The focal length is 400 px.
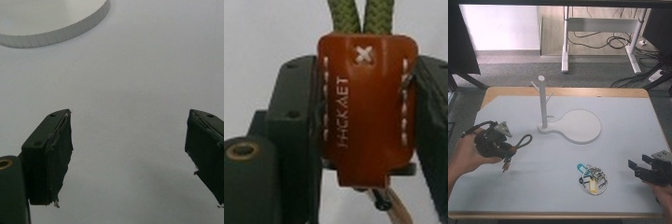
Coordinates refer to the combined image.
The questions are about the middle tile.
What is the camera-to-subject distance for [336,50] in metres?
0.099

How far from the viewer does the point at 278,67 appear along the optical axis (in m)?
0.221

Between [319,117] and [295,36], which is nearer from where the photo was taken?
[319,117]

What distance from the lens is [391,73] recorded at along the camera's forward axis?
0.323 feet

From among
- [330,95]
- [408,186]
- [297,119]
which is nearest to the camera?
[297,119]

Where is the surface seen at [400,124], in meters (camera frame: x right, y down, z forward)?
(0.016, 0.003, 0.100)

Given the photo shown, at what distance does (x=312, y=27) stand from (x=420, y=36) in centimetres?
6.0

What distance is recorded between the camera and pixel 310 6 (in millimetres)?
223

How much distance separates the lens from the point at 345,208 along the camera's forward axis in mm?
213

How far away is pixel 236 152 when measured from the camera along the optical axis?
0.078m

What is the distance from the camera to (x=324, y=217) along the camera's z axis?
0.698ft

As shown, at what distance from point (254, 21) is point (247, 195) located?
17.4 centimetres

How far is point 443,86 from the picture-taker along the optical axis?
9.1 cm

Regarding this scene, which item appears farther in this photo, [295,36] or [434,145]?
[295,36]

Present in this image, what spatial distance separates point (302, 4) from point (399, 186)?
0.112 m

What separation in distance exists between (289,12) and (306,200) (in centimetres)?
16.0

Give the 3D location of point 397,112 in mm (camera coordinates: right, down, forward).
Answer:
(15, 0, 99)
